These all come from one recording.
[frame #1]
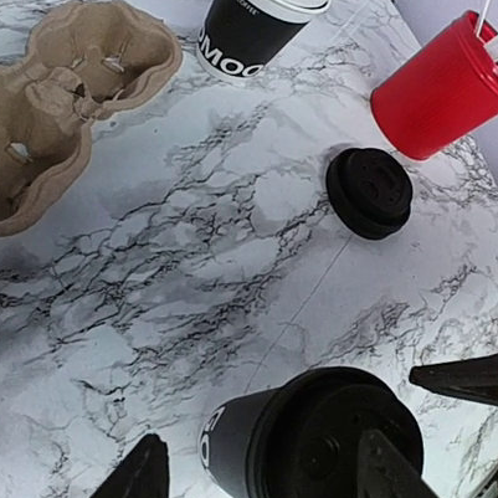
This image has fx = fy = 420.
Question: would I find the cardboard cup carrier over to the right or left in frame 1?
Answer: left

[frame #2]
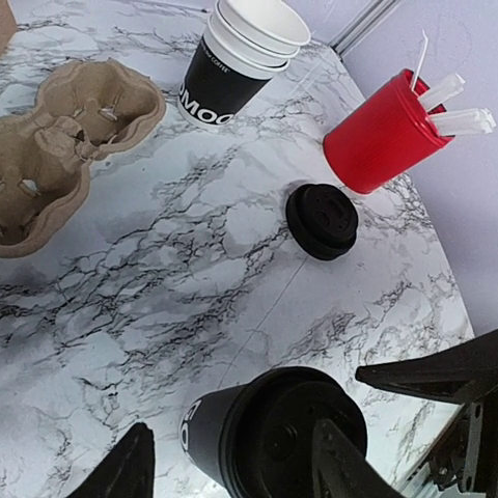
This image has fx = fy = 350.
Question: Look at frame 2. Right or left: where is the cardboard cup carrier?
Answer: left

